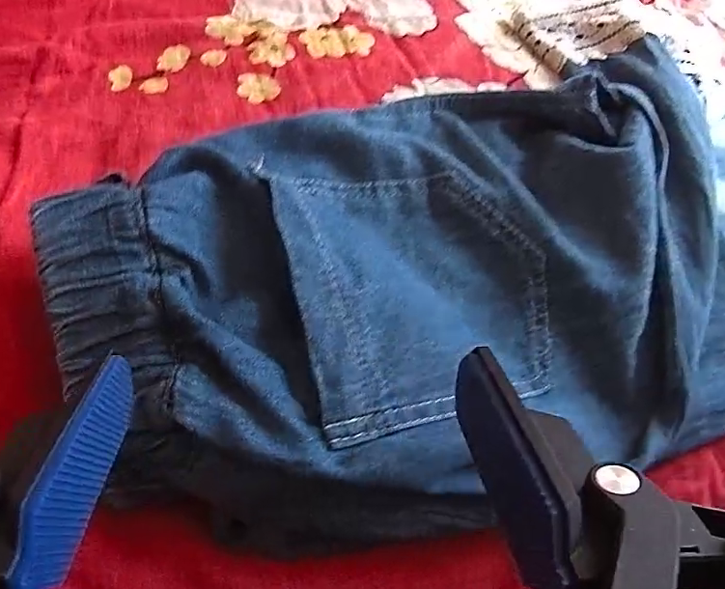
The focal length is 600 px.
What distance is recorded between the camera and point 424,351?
0.198 meters

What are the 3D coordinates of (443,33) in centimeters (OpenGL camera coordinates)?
(5.5, 16.4, -35.3)

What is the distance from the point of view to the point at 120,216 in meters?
0.168

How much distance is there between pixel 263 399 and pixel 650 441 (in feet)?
0.503

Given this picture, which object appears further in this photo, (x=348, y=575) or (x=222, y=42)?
(x=222, y=42)

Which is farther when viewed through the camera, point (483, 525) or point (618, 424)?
point (618, 424)

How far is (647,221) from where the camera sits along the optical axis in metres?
0.246

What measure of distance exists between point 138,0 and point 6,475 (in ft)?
1.090

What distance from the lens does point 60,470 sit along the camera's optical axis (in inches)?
3.12

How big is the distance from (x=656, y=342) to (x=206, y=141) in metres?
0.203

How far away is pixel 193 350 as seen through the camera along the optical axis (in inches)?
6.29

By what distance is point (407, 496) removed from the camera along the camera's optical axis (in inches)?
6.77

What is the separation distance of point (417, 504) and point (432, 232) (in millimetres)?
114

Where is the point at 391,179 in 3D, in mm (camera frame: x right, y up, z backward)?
(12, 47, -242)

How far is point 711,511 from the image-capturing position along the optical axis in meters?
0.078

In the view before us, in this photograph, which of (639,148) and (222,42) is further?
(222,42)

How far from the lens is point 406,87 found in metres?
0.316
